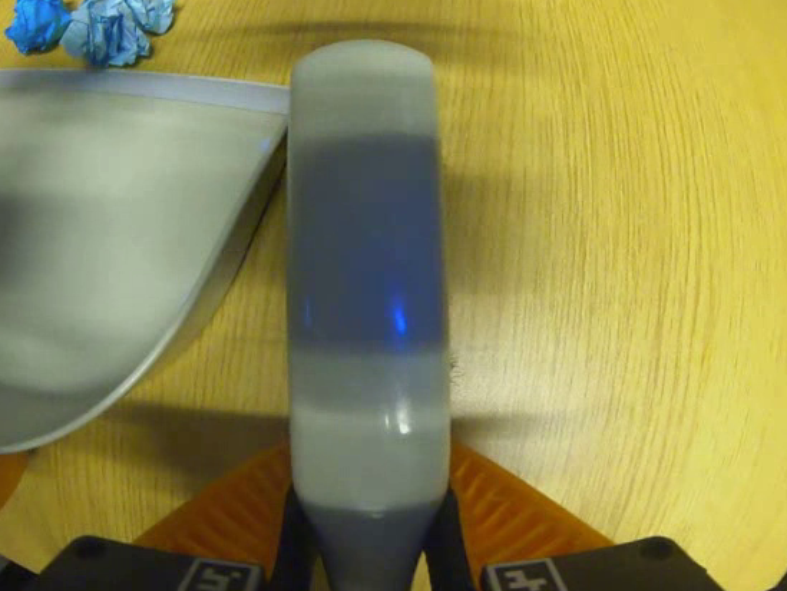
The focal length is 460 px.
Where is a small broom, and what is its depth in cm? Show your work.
Position in the image: (366, 276)
Edge pixels: (291, 411), (448, 404)
Size in the image = √((448 − 291)² + (411 − 404)²) = 157 px
Actual size ≈ 3.4 cm
Distance from the camera = focal length × actual size / size in the image = 460 × 3.4 / 157 = 10.0 cm
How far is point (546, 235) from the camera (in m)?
0.139
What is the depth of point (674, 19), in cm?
14.4
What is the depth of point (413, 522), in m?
0.090
